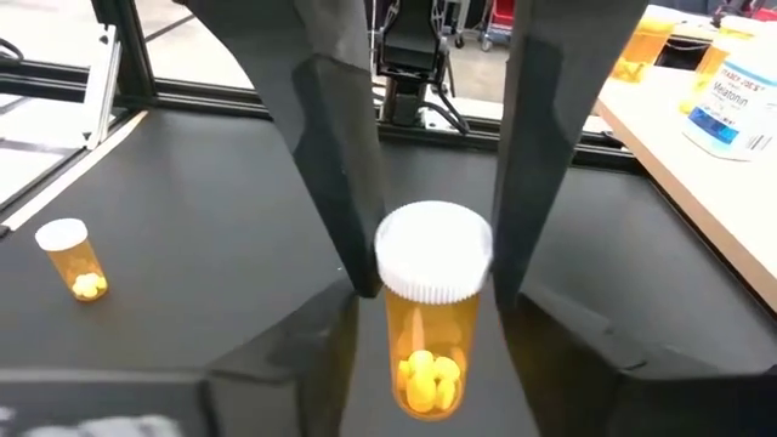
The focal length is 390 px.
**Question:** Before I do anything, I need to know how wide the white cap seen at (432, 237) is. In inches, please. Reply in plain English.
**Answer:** The width of the white cap seen at (432, 237) is 1.0 inches.

